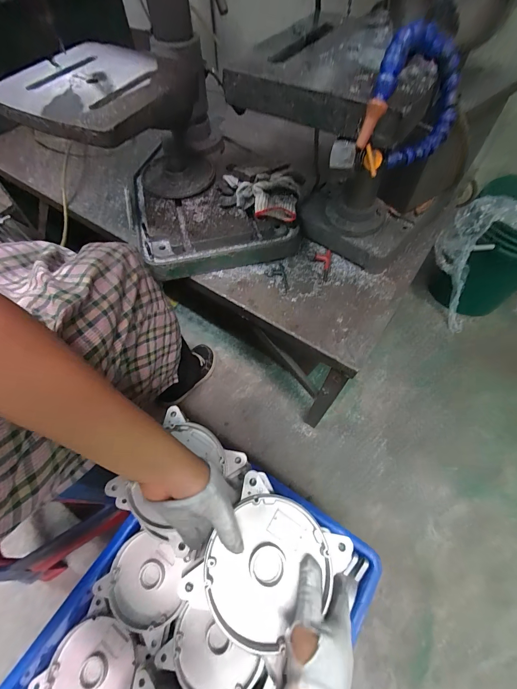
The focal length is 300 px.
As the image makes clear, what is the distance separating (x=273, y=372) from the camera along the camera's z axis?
101.1 centimetres

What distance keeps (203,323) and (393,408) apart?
2.355 ft

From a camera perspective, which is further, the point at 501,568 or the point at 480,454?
the point at 480,454

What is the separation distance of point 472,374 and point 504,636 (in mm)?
674

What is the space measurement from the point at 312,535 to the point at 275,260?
0.501 m

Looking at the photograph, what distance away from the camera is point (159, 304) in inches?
23.85

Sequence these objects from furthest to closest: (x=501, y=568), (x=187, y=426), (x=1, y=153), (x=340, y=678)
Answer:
(x=1, y=153)
(x=501, y=568)
(x=187, y=426)
(x=340, y=678)

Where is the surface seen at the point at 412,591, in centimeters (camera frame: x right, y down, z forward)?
(37.8, 60.6, 73.2)

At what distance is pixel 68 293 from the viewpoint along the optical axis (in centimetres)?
40.5

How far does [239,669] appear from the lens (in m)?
0.457

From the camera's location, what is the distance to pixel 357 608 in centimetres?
49.2

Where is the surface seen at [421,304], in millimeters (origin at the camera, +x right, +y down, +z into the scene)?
(639, -157, 1175)

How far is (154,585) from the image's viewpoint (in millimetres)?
512

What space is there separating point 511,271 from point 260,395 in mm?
866

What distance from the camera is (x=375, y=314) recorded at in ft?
1.843

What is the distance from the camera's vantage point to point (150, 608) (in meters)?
0.500

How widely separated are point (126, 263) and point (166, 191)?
227 millimetres

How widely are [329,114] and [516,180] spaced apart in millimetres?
1020

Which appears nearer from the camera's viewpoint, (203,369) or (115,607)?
(115,607)

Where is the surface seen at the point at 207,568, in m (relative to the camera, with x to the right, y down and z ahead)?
(-0.057, 0.249, 0.333)

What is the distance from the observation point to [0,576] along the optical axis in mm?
576

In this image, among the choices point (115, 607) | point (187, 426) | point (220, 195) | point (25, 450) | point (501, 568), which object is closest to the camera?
point (25, 450)

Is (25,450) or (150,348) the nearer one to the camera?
(25,450)
